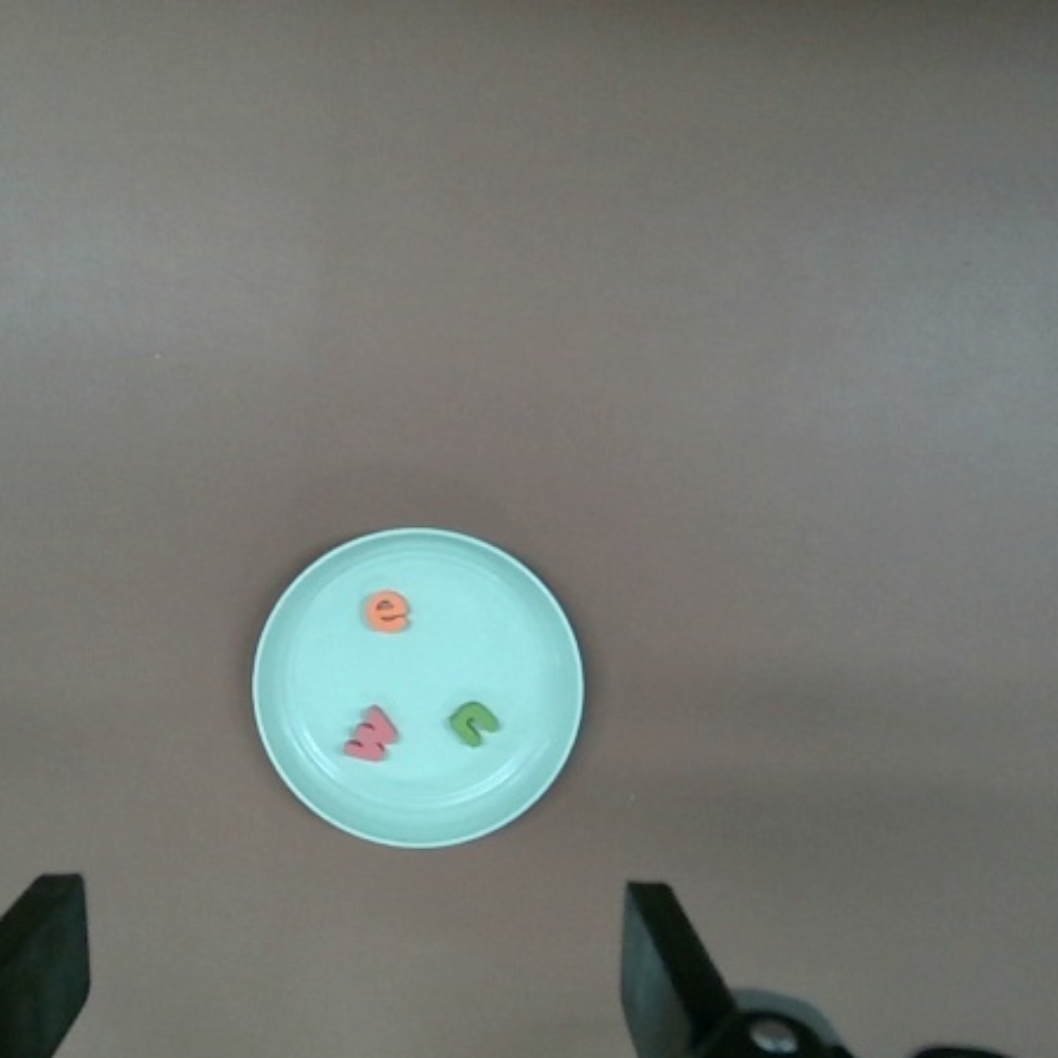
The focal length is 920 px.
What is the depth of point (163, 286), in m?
0.539
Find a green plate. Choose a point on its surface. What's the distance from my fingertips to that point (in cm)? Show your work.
Where the fingertips would meet: at (362, 901), depth ≈ 16.4 cm
Green plate: at (418, 566), depth ≈ 55.4 cm
Forward = object depth − fingertip depth = 55.4 − 16.4 = 39.0 cm
Right of the fingertips ≈ 0.8 cm
Down from the fingertips ≈ -6.1 cm
Distance = √(forward² + right² + down²) = √(39.0² + 0.8² + (-6.1)²) = 39.5 cm
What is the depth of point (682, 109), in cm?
51.6
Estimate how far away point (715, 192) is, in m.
0.522
